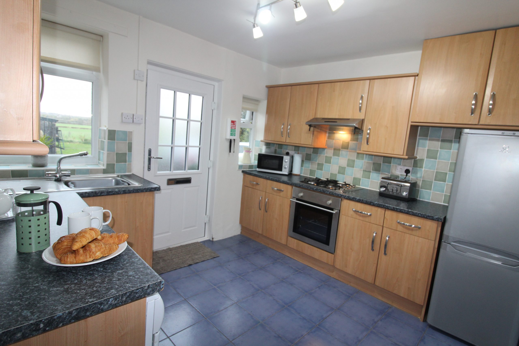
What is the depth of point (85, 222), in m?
1.088
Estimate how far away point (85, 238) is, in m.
0.966
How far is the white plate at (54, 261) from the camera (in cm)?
96.3
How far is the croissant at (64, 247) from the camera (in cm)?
95.6
